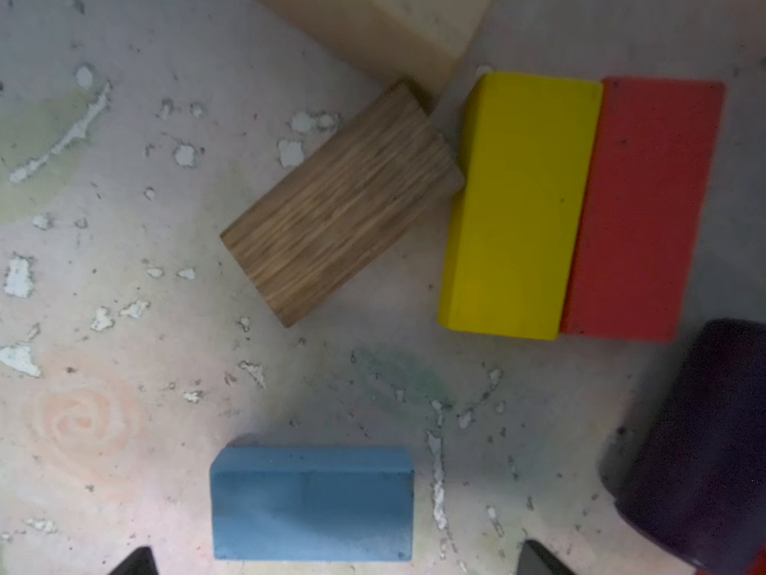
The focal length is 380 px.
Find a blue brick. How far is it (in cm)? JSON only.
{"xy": [321, 504], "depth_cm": 11.3}
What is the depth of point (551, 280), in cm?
10.1
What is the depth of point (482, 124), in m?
0.095
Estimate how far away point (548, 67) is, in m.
0.105
